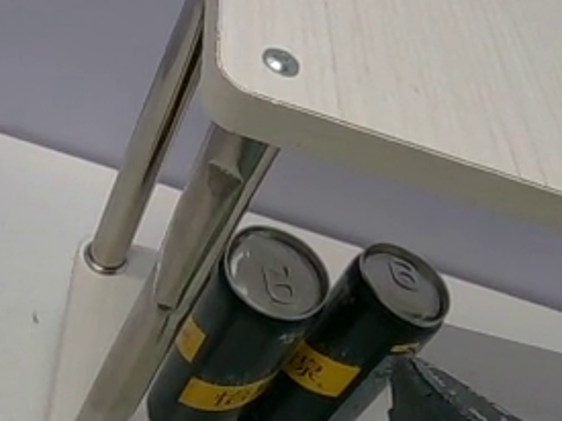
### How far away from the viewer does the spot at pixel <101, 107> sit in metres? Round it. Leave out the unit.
0.66

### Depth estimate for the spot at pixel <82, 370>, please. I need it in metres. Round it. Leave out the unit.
0.47

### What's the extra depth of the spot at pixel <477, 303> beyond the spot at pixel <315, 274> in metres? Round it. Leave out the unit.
0.38

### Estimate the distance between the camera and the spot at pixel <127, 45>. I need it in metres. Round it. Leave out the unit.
0.63

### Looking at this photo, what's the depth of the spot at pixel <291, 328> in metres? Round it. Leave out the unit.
0.38

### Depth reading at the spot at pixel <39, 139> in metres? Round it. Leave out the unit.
0.68

